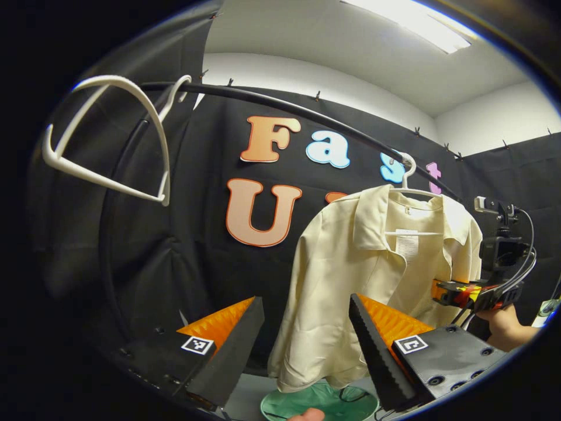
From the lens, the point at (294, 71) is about 1463 mm away.
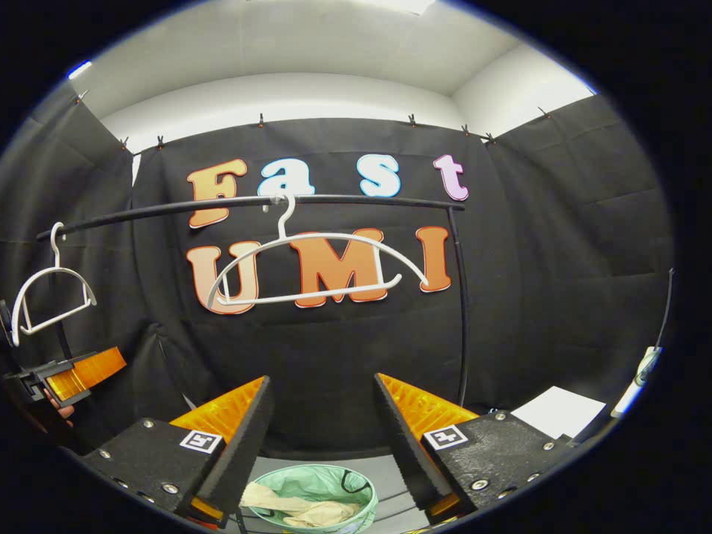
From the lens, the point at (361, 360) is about 956 mm away.
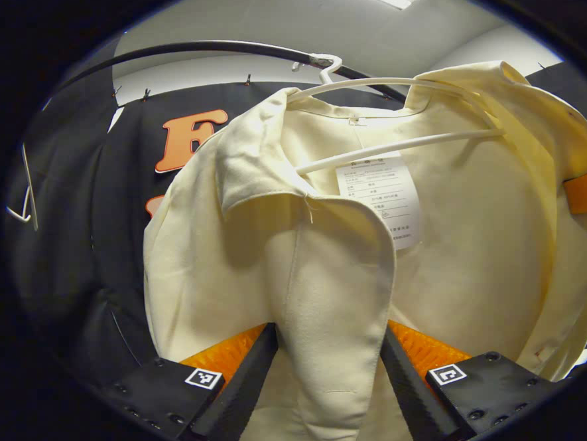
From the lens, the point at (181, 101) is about 757 mm away.
